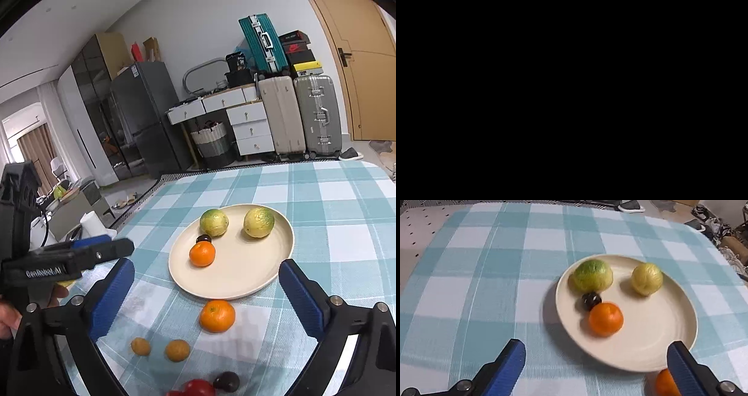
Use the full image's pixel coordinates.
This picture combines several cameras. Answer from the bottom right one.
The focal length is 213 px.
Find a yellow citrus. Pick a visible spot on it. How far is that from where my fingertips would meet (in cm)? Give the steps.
Where the fingertips would meet: at (596, 339), depth ≈ 13.1 cm
Yellow citrus: at (647, 279), depth ≈ 29.3 cm
Ahead = object depth - fingertip depth = 29.3 - 13.1 = 16.2 cm
Right of the fingertips ≈ 7.2 cm
Down from the fingertips ≈ -4.3 cm
Straight-line distance = sqrt(ahead^2 + right^2 + down^2) = sqrt(16.2^2 + 7.2^2 + (-4.3)^2) = 18.2 cm
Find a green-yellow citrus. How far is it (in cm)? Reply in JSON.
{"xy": [590, 275], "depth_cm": 27.2}
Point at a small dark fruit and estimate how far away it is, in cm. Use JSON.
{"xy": [590, 300], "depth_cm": 26.6}
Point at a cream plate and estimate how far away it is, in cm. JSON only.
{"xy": [647, 348], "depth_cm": 25.5}
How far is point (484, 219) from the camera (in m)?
0.394
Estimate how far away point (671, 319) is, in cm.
29.8
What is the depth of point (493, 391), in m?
0.070
